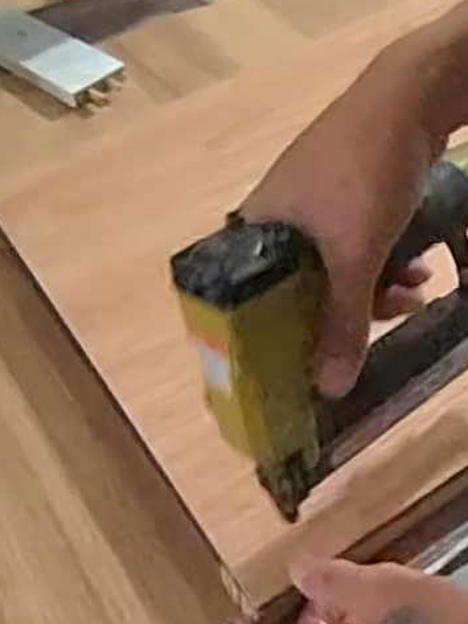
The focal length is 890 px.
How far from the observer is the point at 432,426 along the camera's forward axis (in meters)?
0.489

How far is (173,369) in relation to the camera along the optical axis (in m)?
0.522

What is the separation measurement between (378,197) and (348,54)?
0.424 metres

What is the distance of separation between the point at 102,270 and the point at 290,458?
0.241 m

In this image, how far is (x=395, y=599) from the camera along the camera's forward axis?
0.376m

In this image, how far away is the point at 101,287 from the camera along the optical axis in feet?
1.858

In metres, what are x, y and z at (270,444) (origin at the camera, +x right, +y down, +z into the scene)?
(0.015, 0.054, 0.374)

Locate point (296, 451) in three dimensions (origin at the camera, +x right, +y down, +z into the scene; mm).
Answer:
(26, 58, 382)

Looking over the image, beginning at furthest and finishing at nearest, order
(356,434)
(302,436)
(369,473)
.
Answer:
(369,473) → (356,434) → (302,436)

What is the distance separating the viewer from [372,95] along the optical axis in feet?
1.106

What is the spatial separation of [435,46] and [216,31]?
1.608 ft

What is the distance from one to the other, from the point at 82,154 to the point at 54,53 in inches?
5.47

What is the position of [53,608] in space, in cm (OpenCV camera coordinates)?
(-8.9, 14.5, 46.0)

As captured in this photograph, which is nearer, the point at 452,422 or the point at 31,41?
the point at 452,422

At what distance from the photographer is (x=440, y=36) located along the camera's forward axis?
1.099 feet

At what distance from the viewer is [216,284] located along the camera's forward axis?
12.92 inches

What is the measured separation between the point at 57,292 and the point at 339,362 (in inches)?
10.08

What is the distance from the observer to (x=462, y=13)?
339 mm

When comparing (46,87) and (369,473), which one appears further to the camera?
(46,87)

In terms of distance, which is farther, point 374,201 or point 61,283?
point 61,283

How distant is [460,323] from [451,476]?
80 millimetres

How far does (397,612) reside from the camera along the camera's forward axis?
37.2 cm

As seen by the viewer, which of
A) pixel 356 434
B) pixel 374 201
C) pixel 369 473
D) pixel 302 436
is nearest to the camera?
pixel 374 201
